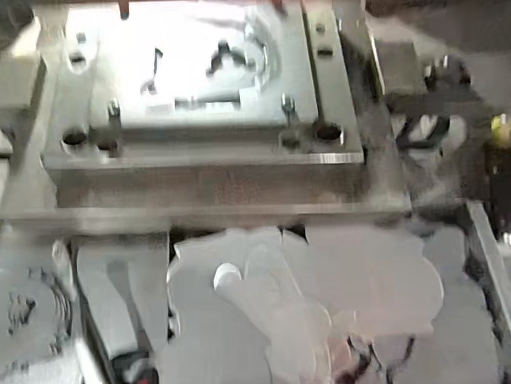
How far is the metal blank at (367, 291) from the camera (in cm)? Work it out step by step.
Edges: (316, 283), (442, 283)
Actual size ≈ 13.8 cm
Size in the image = 442 - 316 = 126 px
Focal length ≈ 440 px
Depth = focal length * actual size / size in the image = 440 * 13.8 / 126 = 48.2 cm
